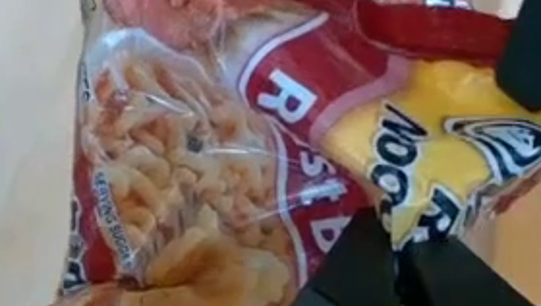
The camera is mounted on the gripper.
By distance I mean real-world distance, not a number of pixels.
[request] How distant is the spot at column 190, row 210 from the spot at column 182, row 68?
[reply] About 2.7 cm.
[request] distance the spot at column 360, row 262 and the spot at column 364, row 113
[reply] I get 3.6 cm.
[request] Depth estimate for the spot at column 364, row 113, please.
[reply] Its depth is about 11.0 cm.
